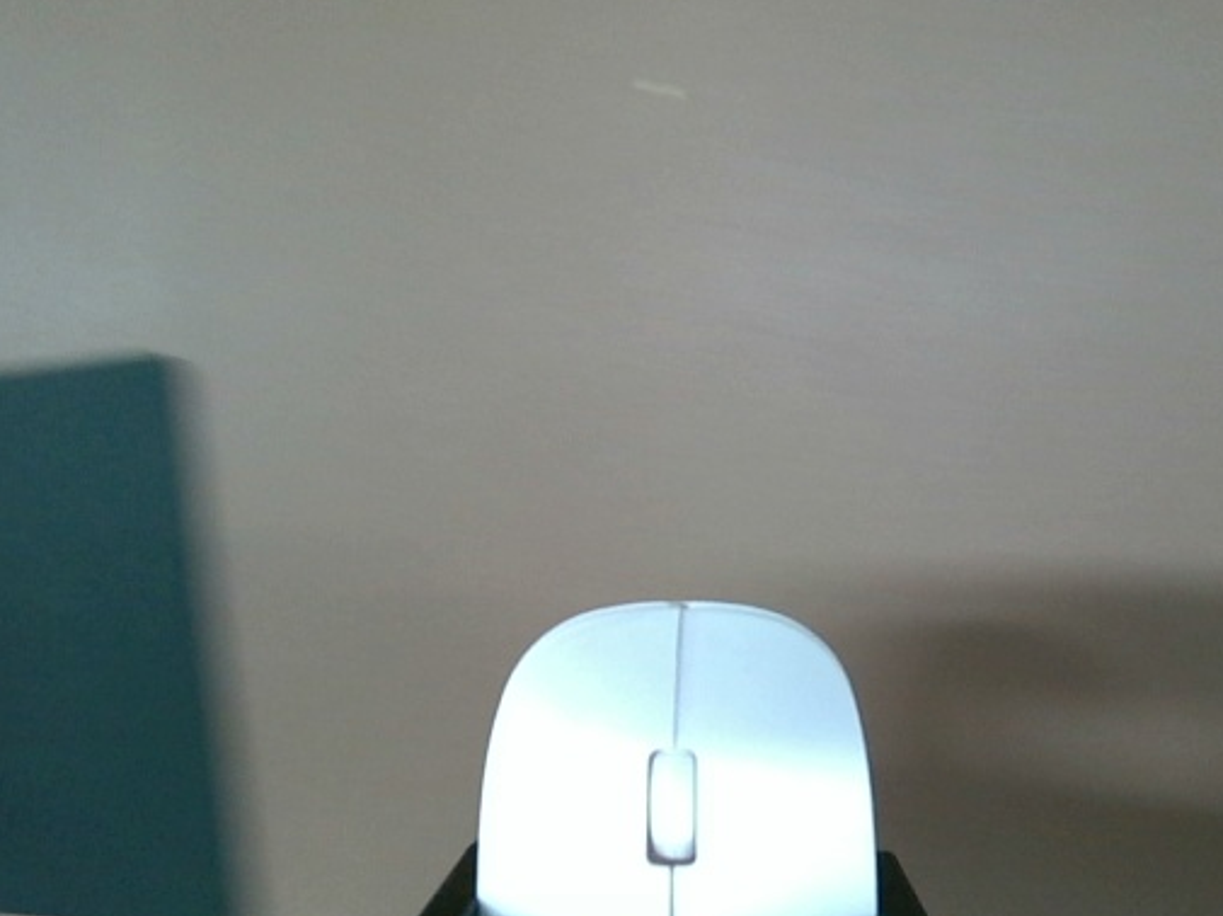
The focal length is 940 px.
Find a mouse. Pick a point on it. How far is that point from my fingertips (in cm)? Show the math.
Where the fingertips would meet: at (682, 891), depth ≈ 16.4 cm
Mouse: at (676, 888), depth ≈ 12.7 cm
Forward = object depth − fingertip depth = 12.7 − 16.4 = -3.7 cm
Right of the fingertips ≈ 0.2 cm
Down from the fingertips ≈ -1.5 cm
Total distance = √(forward² + right² + down²) = √((-3.7)² + 0.2² + (-1.5)²) = 4.0 cm
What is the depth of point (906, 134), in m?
0.245
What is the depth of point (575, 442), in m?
0.281
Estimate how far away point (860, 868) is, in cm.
12.8
